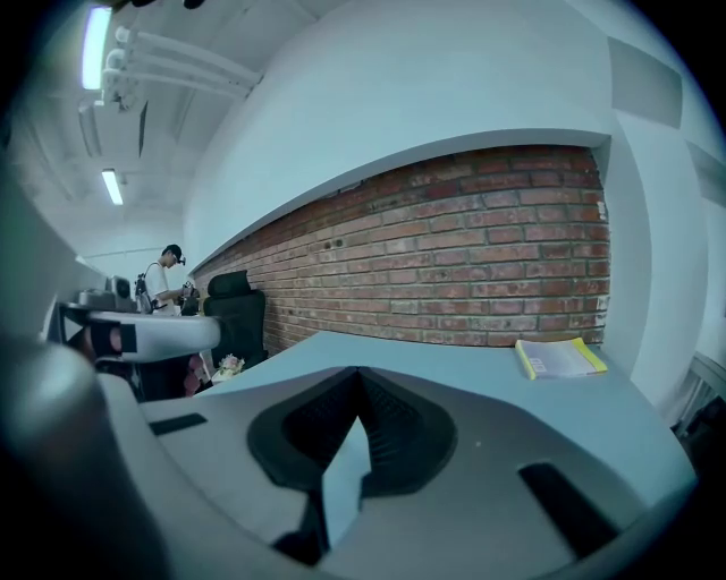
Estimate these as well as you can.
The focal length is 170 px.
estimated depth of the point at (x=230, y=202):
1099 millimeters
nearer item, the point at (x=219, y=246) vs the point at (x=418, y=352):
the point at (x=418, y=352)
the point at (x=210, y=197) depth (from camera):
1443 millimeters
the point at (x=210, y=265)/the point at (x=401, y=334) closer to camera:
the point at (x=401, y=334)
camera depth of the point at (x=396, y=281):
661 millimeters
